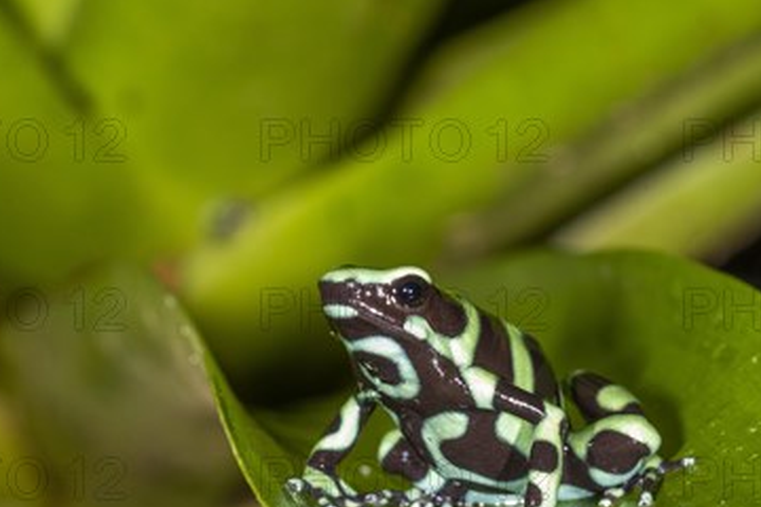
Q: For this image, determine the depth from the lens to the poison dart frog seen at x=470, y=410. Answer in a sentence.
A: It's 0.190 m away.
